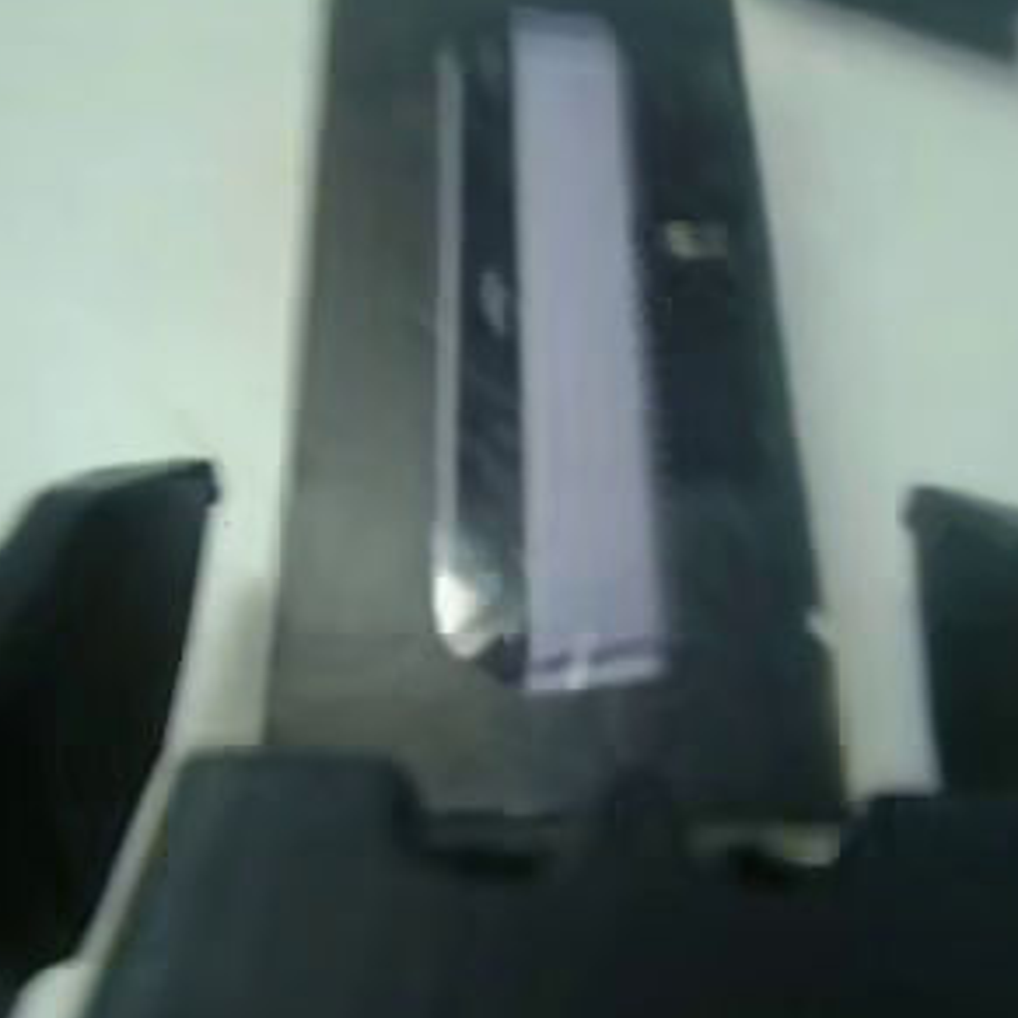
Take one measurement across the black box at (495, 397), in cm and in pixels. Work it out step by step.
True size ≈ 5.2 cm
Edges: (299, 395), (789, 401)
Size in pixels = √((789 − 299)² + (401 − 395)²) = 490 px
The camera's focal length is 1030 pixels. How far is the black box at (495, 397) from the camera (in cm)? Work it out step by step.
Distance = focal length × true size / size in pixels = 1030 × 5.2 / 490 = 10.9 cm
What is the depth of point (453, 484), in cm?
10.5
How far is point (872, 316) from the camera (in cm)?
14.8
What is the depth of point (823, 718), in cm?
9.5
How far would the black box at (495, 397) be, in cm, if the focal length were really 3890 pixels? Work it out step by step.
Distance = focal length × true size / size in pixels = 3890 × 5.2 / 490 = 41.3 cm
